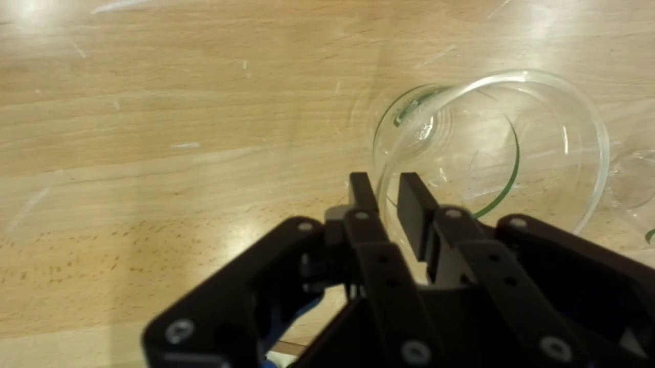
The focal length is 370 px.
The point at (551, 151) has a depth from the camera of 10.2 inches.
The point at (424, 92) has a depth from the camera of 9.2 inches.
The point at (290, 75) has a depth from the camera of 8.7 inches.
